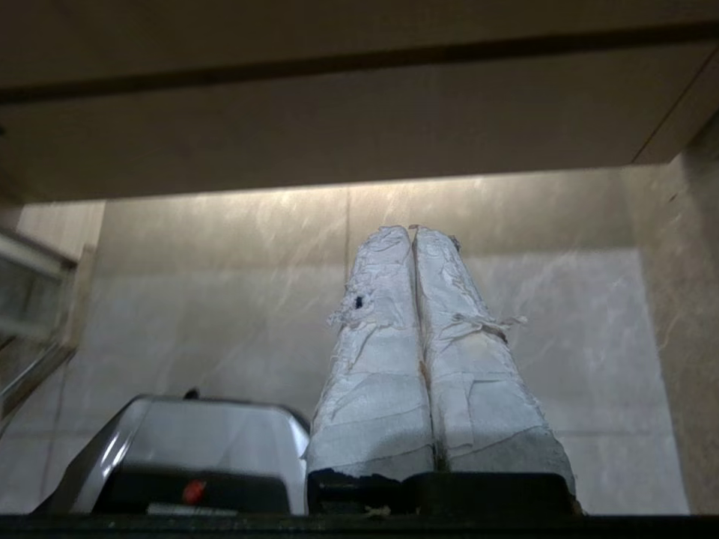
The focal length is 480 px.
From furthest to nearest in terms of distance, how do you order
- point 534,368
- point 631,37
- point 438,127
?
point 534,368 → point 438,127 → point 631,37

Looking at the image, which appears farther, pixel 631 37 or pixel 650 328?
pixel 650 328

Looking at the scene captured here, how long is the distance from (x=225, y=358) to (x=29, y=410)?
0.399m

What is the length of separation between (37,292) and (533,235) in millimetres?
980

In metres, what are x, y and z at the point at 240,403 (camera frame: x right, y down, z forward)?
(-0.162, 0.186, 0.659)

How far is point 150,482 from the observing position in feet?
2.117

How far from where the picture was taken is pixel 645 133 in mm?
641

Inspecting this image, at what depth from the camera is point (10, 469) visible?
89.2cm

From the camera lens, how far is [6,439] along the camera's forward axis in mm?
913

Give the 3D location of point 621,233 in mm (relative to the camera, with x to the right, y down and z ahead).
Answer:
(498, -68, 884)

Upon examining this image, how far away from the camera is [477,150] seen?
0.686m

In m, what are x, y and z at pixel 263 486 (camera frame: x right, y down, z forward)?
(-0.123, 0.283, 0.620)

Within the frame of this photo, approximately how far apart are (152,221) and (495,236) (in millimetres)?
713

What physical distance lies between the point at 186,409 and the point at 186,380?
10.48 inches

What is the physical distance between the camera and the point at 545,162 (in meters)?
0.717

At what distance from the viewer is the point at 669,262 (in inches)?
29.70

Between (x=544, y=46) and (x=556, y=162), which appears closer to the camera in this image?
(x=544, y=46)

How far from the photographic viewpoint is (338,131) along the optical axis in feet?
2.097

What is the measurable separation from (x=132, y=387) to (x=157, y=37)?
0.670 m

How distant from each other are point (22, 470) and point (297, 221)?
69.3 centimetres

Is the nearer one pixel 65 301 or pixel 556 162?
pixel 556 162

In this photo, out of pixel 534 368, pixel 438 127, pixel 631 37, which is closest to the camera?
pixel 631 37

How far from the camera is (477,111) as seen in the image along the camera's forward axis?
0.602 meters
